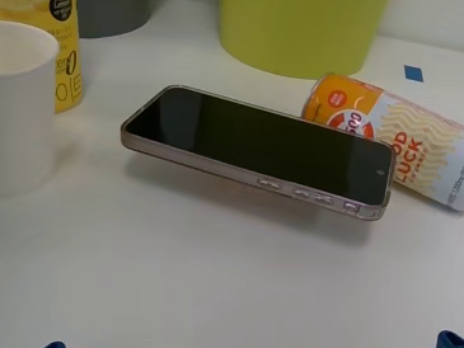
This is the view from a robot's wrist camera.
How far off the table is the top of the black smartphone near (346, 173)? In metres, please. about 0.040 m
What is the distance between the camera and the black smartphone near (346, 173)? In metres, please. about 0.292 m
